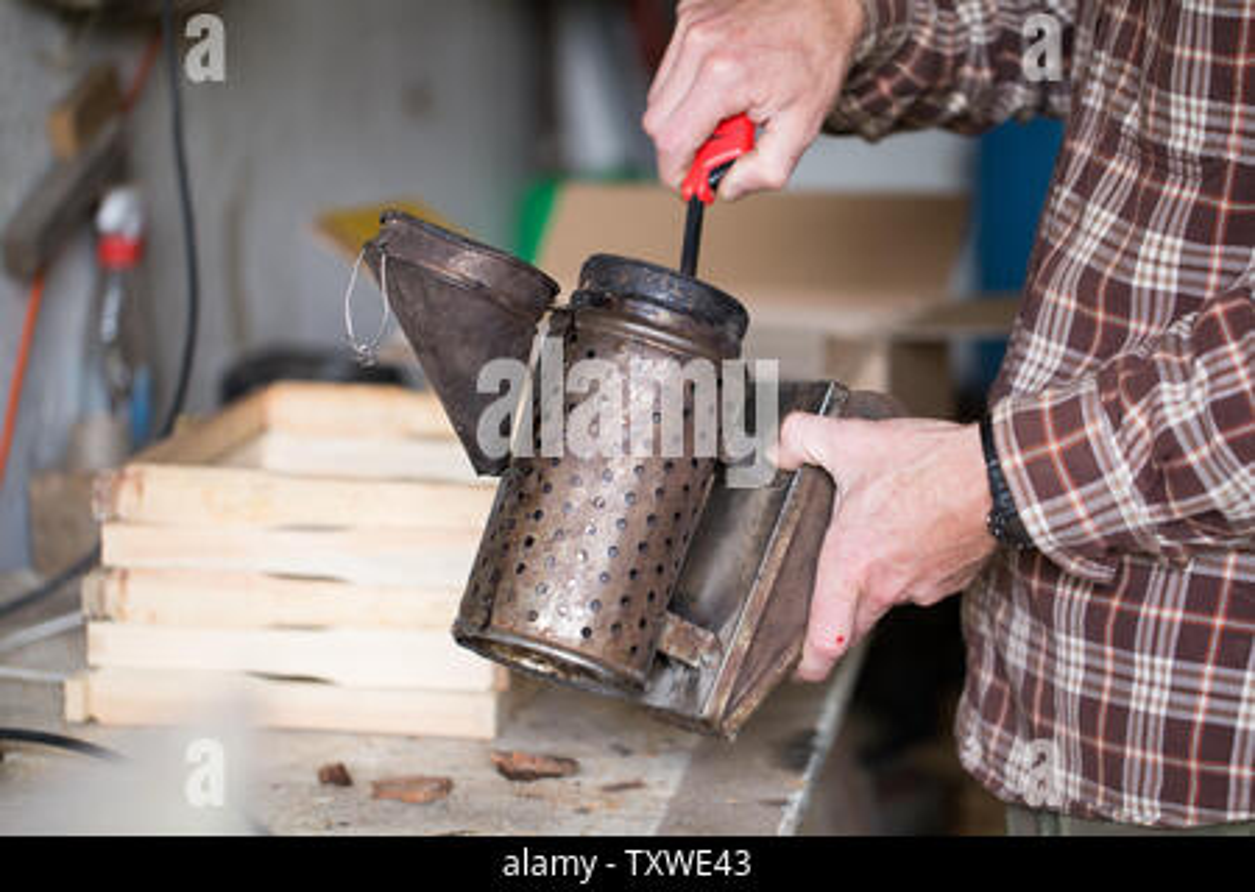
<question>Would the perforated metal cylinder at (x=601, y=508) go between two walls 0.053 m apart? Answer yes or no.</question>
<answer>No</answer>
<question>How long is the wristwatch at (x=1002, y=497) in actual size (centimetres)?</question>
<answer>6.6</answer>
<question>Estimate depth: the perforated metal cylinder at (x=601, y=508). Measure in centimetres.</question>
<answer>113.3</answer>
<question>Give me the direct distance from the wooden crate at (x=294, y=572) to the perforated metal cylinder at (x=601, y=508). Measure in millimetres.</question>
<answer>350</answer>
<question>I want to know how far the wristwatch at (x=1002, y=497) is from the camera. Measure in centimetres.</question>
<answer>117.1</answer>
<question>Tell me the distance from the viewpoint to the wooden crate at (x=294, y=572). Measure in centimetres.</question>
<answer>142.5</answer>
